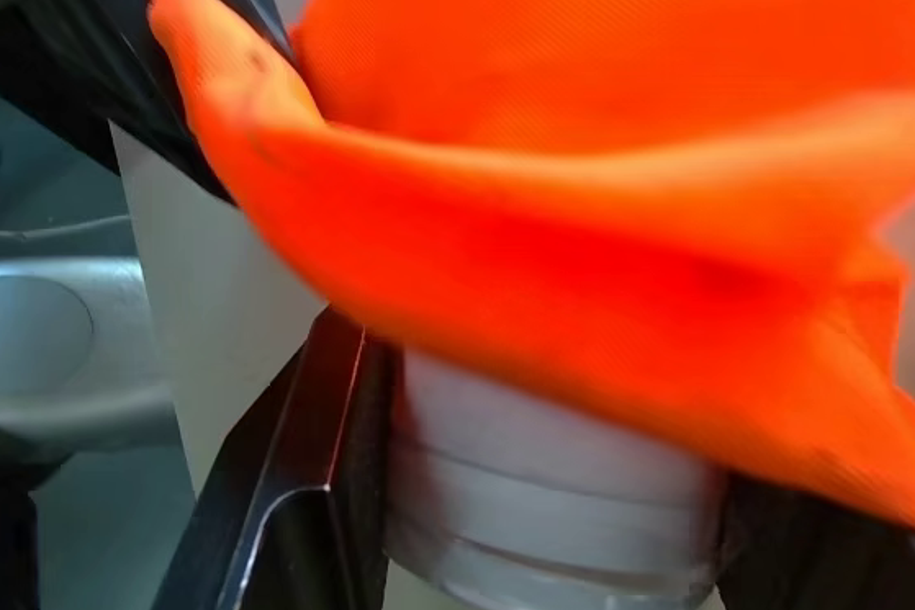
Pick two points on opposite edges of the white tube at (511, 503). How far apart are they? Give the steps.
Actual span ≈ 3.7 cm
Edge pixels: (390, 459), (713, 578)
Span in pixels = √((713 − 390)² + (578 − 459)²) = 344 px
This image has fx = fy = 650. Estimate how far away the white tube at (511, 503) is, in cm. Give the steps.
Distance from the camera = focal length × actual span ÷ span in pixels = 650 × 3.7 ÷ 344 = 7.0 cm
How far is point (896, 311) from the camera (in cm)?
6.9
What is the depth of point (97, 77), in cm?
9.1
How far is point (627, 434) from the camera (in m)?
0.063
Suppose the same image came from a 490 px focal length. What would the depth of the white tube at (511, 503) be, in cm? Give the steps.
Distance from the camera = focal length × actual span ÷ span in pixels = 490 × 3.7 ÷ 344 = 5.3 cm
